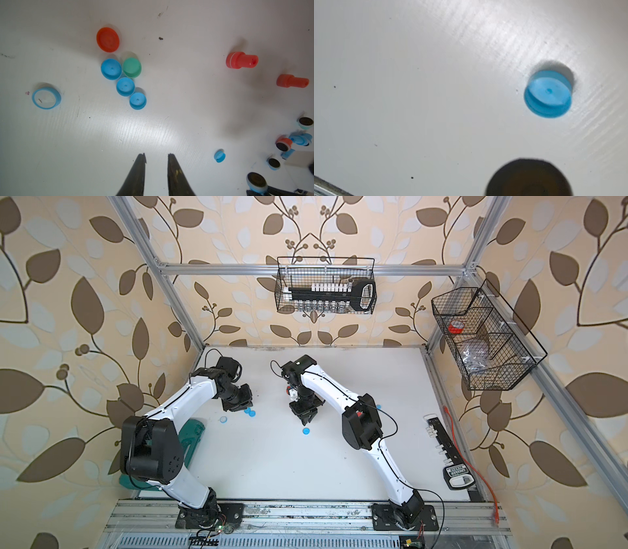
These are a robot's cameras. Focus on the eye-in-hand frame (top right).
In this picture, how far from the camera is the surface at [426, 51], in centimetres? The depth is 15.4 centimetres.
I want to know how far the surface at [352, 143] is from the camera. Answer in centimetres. 23.4 centimetres or so.
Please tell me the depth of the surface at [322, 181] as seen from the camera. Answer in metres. That's 0.303 metres.
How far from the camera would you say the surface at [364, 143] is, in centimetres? I'd estimate 23.0 centimetres.
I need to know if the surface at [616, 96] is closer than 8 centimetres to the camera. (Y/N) N.
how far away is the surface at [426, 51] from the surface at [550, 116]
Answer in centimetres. 7.6 centimetres or so.
